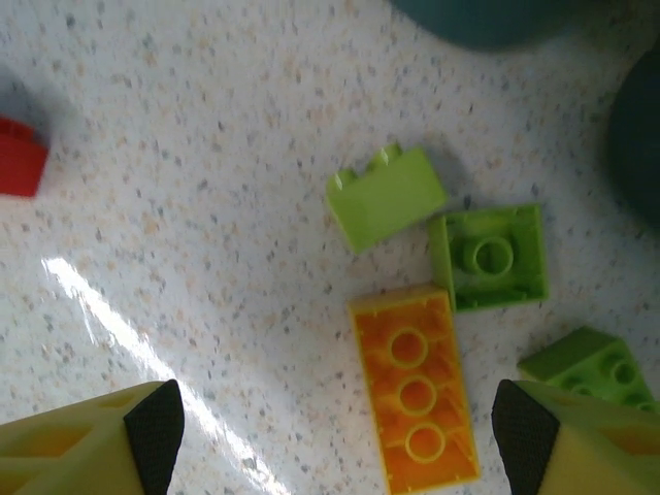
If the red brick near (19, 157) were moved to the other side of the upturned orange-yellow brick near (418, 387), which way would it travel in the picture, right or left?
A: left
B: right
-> B
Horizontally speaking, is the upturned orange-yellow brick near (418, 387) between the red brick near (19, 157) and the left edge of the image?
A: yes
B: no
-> B
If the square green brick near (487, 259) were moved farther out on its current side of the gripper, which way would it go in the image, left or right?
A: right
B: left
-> A
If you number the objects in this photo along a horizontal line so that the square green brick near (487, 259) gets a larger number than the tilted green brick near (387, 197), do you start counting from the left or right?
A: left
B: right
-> A
